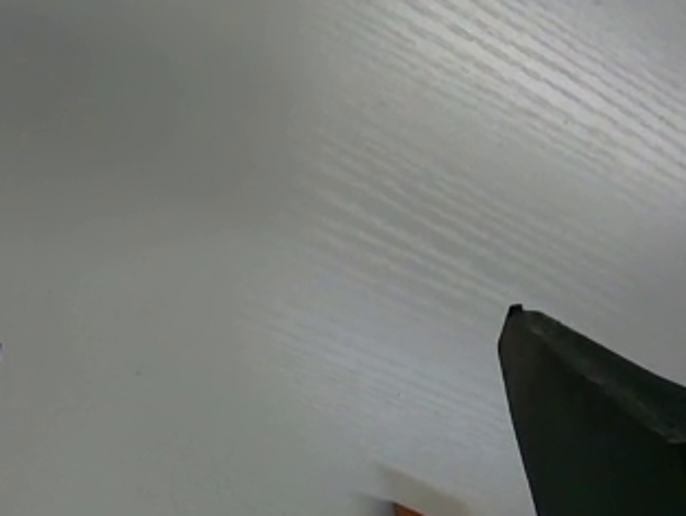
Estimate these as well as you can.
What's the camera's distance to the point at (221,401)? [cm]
29.5 cm
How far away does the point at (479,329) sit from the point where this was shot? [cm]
29.6 cm
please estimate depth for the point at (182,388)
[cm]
29.1 cm
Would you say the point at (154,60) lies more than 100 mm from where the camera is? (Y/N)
Y
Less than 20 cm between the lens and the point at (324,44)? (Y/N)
N
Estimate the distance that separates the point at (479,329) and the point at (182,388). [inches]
4.1 in
